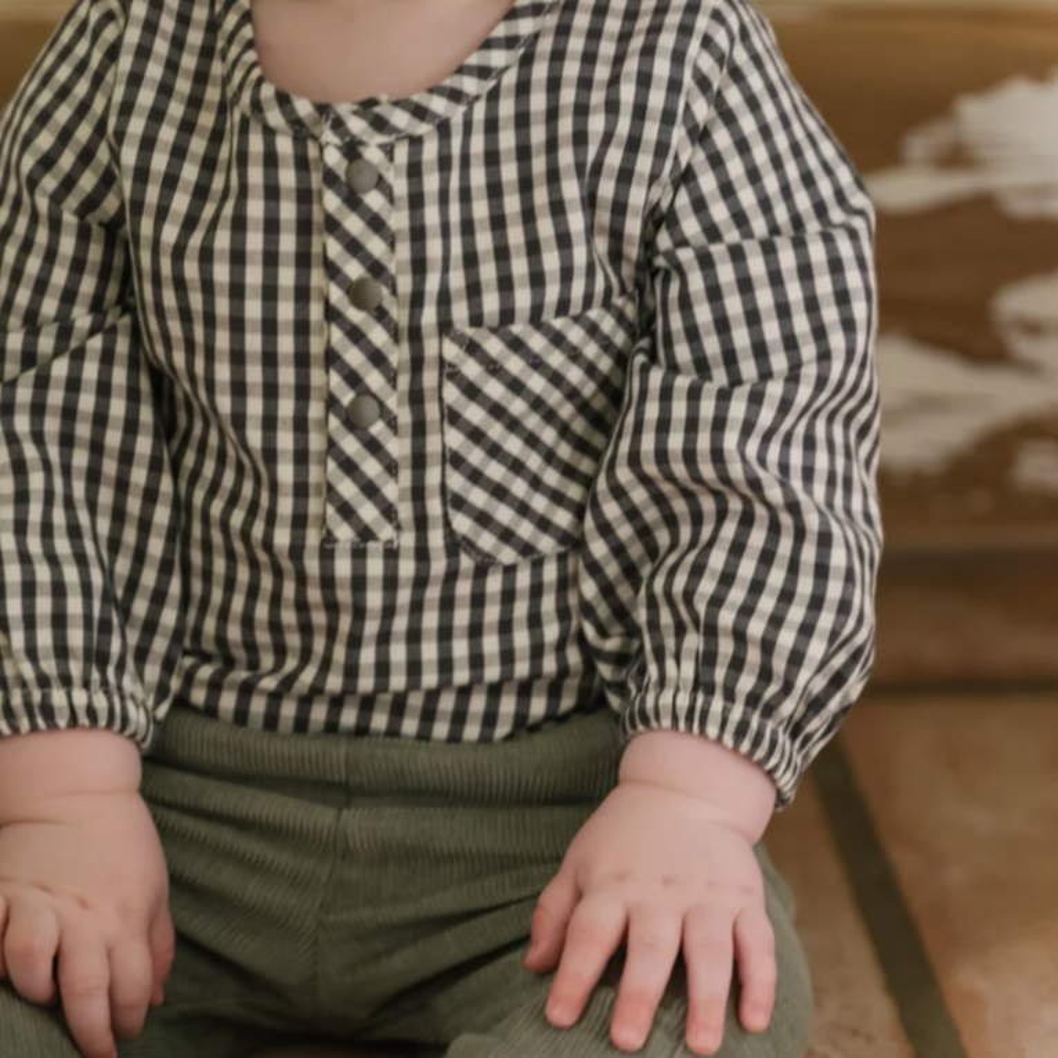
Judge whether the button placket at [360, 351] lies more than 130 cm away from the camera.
no
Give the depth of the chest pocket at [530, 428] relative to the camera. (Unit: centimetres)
72.6 cm, roughly.
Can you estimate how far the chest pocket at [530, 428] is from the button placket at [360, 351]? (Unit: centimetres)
About 5.9 cm, straight-line.
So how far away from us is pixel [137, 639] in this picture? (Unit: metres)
Depth: 0.747 m.
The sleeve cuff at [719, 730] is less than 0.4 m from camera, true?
no
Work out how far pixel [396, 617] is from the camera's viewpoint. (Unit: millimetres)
It's about 728 mm away.
